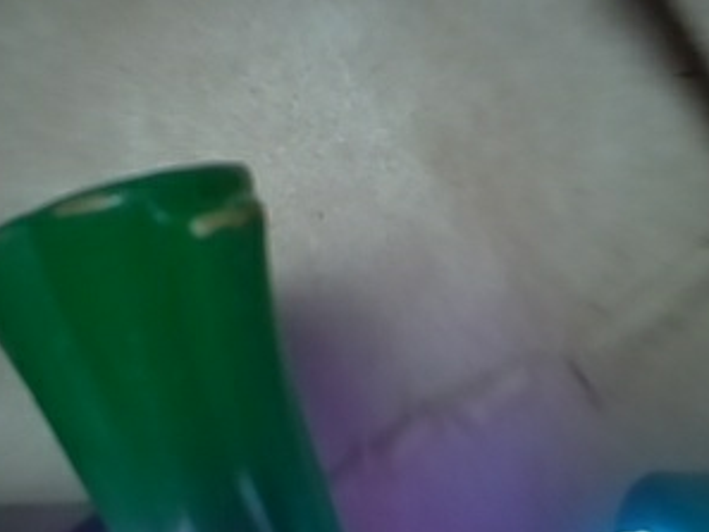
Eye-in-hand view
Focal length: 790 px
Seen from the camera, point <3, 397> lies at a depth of 8cm.
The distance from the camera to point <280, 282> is 8cm.
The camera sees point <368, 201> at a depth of 9cm.
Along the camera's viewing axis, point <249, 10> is 9cm out.
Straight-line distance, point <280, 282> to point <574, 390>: 3cm.
